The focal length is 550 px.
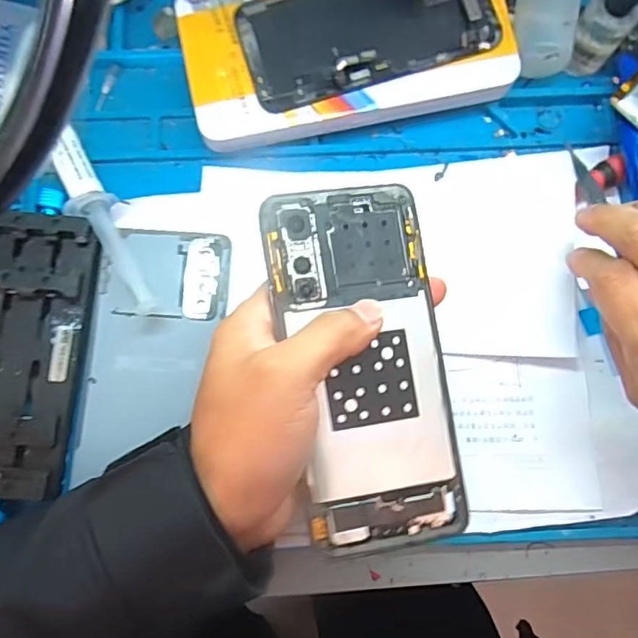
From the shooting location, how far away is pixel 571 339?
0.31 m

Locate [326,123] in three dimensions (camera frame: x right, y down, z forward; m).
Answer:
(0.003, -0.111, 0.332)

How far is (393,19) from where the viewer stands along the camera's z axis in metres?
0.34

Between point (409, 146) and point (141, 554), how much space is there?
0.27 meters

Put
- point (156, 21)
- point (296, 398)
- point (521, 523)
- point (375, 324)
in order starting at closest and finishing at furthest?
point (296, 398) < point (375, 324) < point (521, 523) < point (156, 21)

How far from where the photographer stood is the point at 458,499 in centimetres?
24.5

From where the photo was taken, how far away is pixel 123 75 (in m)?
0.35

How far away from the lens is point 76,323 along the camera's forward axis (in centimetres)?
28.9

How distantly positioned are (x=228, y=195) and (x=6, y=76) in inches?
5.37

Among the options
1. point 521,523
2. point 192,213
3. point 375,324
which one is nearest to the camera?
point 375,324

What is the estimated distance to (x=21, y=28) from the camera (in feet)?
1.01

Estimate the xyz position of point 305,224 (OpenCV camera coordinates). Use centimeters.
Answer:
(-0.7, -4.1, 25.1)

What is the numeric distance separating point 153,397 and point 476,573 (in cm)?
19.5

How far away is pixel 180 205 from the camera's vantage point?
1.056 feet

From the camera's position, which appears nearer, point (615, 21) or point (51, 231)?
point (51, 231)

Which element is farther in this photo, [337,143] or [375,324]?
[337,143]

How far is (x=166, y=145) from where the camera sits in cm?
34.1

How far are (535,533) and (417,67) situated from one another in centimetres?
26.3

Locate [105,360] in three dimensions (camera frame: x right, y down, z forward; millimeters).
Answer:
(-118, 23, 296)

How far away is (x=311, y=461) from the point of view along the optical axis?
234mm

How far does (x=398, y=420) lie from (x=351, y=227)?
9.0cm

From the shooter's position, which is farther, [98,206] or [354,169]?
[354,169]

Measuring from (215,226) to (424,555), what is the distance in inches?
8.43
